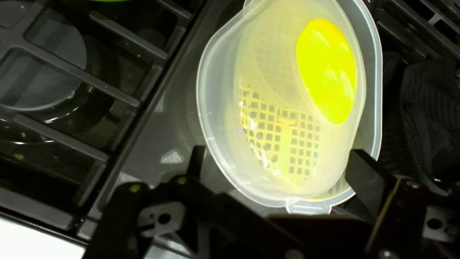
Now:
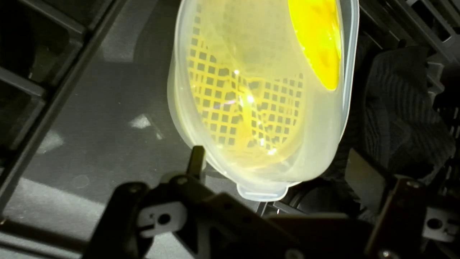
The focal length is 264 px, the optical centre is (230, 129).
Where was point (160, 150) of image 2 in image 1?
hidden
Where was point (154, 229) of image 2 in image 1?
on the gripper
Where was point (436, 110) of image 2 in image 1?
out of view
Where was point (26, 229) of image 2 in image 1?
hidden
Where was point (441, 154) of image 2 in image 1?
out of view
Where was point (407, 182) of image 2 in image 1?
on the gripper
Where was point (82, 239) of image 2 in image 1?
hidden
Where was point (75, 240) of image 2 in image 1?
hidden
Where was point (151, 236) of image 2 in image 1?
on the gripper
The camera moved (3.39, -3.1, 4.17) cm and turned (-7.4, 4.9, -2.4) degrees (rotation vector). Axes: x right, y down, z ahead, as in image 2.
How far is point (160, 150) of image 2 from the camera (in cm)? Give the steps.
In image 1: hidden, so can't triangulate
Estimated depth ≈ 25.2 cm
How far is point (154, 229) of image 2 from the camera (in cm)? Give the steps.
In image 1: it moves with the camera, so can't triangulate
Estimated depth ≈ 11.3 cm
